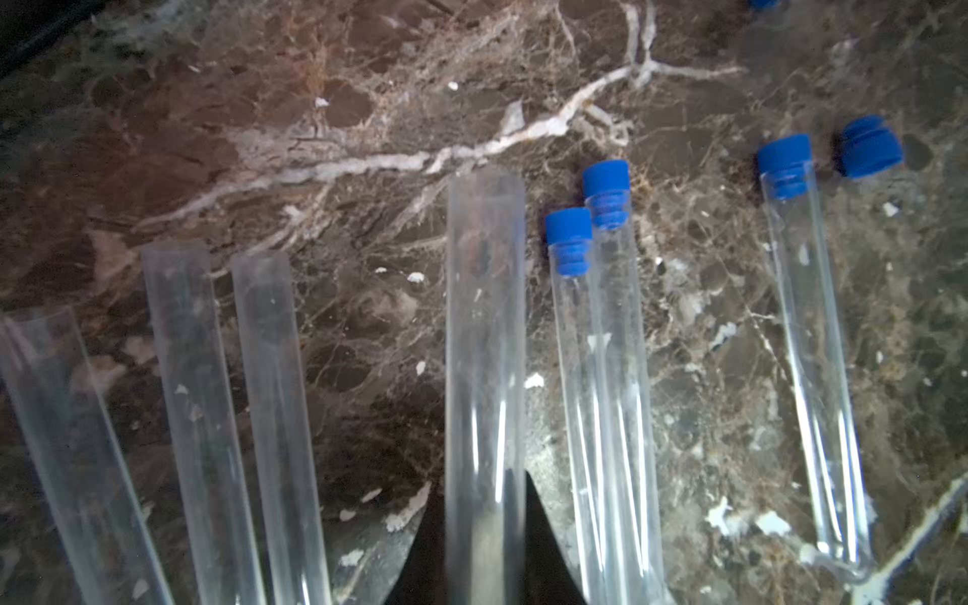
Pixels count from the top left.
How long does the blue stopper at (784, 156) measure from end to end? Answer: 0.021 meters.
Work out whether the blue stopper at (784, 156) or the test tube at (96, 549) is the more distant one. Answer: The blue stopper.
